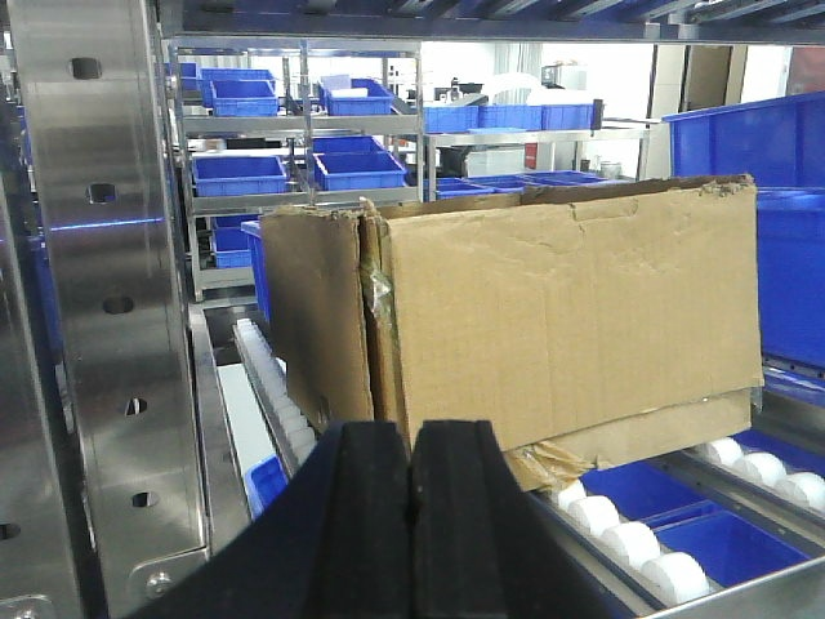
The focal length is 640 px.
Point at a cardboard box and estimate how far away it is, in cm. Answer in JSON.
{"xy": [580, 316], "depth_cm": 43.1}
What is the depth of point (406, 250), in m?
0.375
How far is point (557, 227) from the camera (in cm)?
41.9
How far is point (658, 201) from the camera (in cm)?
44.8
